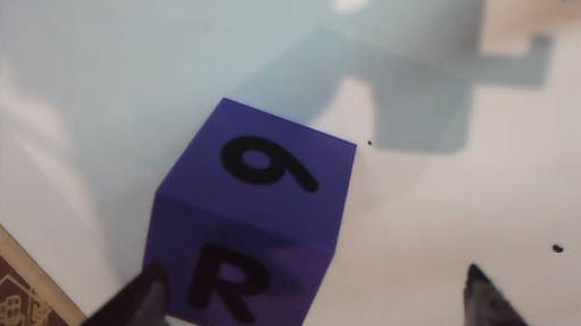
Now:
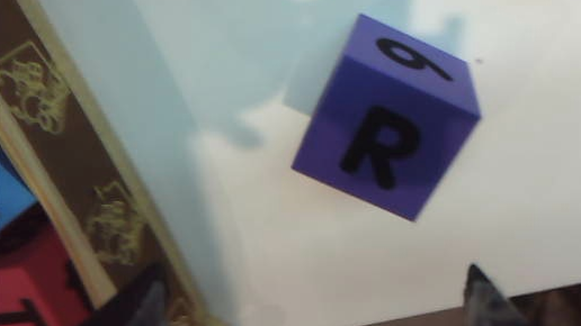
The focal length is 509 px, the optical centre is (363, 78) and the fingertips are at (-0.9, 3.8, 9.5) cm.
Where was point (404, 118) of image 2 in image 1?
[243, 253]
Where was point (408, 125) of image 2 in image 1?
[250, 261]
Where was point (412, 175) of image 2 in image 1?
[272, 310]
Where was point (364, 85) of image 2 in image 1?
[190, 222]
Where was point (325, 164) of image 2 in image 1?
[172, 300]
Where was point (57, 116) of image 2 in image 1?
out of view
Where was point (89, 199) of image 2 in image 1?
out of view
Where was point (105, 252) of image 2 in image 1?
out of view
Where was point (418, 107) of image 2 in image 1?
[258, 244]
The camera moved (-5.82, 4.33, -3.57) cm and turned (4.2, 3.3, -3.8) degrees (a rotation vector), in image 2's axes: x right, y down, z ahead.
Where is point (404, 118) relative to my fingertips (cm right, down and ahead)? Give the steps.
In image 1: (243, 253)
Lens distortion: small
With the camera's turn undone = (243, 253) rotated by (-4.2, -3.3, 3.8) degrees = (194, 289)
Disparity in x = 194 - 404 = -210 px
Pixels from centre = 194 - 363 = -169 px
Depth = (focal length * move right - pixels from centre * move ahead) / disparity = (509 * (-5.82) - (-169) * (-3.57)) / (-210) = (-2962.38 - 603.33) / (-210) = -3565.71 / (-210) = 17.0 cm
Right of the camera = (x - centre x) * depth / focal length = (404 - 363) * 17.0 / 509 = 1.4 cm
Down from the camera = (y - centre y) * depth / focal length = (118 - 78) * 17.0 / 509 = 1.3 cm
Offset = (right, down, depth) - fingertips = (1.4, 1.3, 17.0) - (-0.9, 3.8, 9.5) = (2.3, -2.5, 7.5) cm
Is that point where the fingertips would close? no
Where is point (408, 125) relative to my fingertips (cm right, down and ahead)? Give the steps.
In image 1: (250, 261)
Lens distortion: small
With the camera's turn undone = (250, 261) rotated by (-4.2, -3.3, 3.8) degrees = (201, 298)
Disparity in x = 201 - 408 = -207 px
Pixels from centre = 201 - 363 = -162 px
Depth = (focal length * move right - pixels from centre * move ahead) / disparity = (509 * (-5.82) - (-162) * (-3.57)) / (-207) = (-2962.38 - 578.34) / (-207) = -3540.72 / (-207) = 17.1 cm
Right of the camera = (x - centre x) * depth / focal length = (408 - 363) * 17.1 / 509 = 1.5 cm
Down from the camera = (y - centre y) * depth / focal length = (125 - 78) * 17.1 / 509 = 1.6 cm
Offset = (right, down, depth) - fingertips = (1.5, 1.6, 17.1) - (-0.9, 3.8, 9.5) = (2.4, -2.2, 7.6) cm
Is that point where the fingertips would close? no
